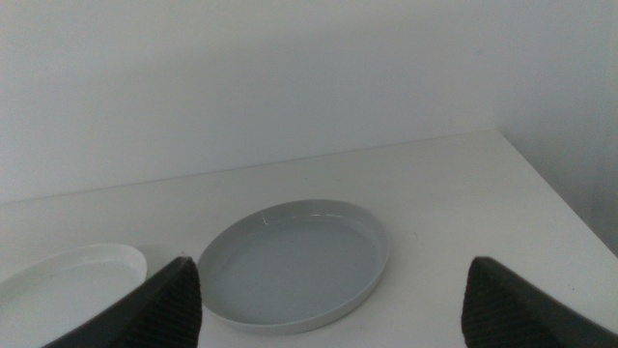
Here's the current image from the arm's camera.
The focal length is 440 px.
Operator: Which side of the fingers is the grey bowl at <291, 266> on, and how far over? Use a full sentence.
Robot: With respect to the gripper tips, the lateral displacement of the grey bowl at <291, 266> is 2.5 centimeters left.
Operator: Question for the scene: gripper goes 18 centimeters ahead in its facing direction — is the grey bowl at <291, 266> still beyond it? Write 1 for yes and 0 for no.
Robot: 1
